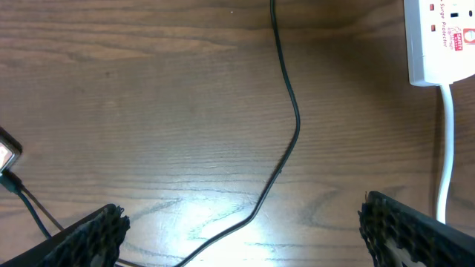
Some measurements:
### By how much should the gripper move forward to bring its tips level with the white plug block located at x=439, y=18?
21.2 cm

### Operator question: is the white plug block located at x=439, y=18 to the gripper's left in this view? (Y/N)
N

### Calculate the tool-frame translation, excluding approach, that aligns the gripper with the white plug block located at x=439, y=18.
right 21.6 cm, up 7.6 cm

